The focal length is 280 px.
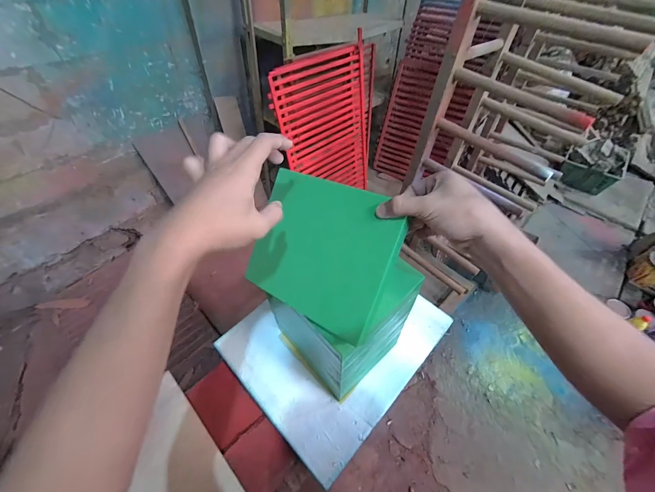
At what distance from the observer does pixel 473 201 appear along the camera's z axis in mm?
290

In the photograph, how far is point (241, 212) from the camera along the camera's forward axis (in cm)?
24.8

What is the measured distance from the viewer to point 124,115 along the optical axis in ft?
5.242

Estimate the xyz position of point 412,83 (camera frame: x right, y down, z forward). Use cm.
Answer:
(64.0, -121.8, 212.6)

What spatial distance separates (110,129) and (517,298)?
2045mm

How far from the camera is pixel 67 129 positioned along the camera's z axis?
1.467 m

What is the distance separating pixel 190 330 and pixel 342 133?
1429mm

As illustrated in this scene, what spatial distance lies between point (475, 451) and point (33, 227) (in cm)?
244.8

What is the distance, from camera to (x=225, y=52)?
1.705m

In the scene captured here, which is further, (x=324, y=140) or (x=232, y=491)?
(x=324, y=140)

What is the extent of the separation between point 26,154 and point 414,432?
7.485 feet

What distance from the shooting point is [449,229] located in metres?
0.278

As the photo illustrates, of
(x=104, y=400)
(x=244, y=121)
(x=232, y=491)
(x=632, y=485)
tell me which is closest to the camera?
(x=104, y=400)

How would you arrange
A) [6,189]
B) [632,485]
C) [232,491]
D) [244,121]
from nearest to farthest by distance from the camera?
[632,485] < [232,491] < [6,189] < [244,121]

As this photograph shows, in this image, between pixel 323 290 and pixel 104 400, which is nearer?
pixel 104 400

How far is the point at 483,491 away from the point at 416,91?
2370 millimetres

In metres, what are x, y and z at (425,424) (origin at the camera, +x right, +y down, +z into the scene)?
(0.442, 0.799, 1.275)

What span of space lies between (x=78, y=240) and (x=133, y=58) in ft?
3.578

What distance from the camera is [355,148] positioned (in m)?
1.920

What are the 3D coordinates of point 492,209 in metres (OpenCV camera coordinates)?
(0.162, -0.036, 0.279)

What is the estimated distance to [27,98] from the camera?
1.304 metres

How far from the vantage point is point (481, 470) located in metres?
1.179
